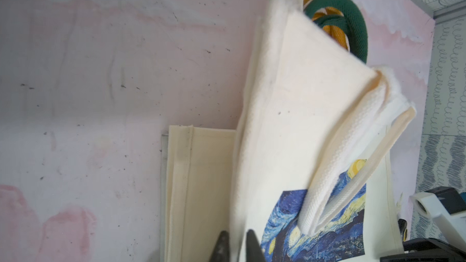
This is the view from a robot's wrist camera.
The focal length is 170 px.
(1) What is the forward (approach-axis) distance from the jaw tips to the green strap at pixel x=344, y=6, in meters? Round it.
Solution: 0.17
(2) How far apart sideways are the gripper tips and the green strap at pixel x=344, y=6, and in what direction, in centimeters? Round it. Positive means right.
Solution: +12
